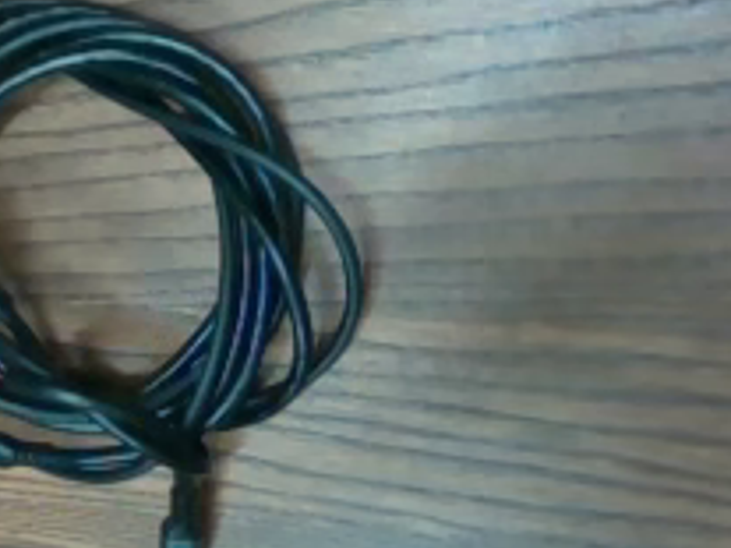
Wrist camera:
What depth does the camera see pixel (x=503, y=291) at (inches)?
11
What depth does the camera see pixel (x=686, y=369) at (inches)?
11
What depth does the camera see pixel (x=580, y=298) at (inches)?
11
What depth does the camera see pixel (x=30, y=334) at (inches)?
12
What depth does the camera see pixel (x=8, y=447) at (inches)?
11
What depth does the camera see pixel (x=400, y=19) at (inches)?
11
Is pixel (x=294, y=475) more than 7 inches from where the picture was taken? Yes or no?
yes
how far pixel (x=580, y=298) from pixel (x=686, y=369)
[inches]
1
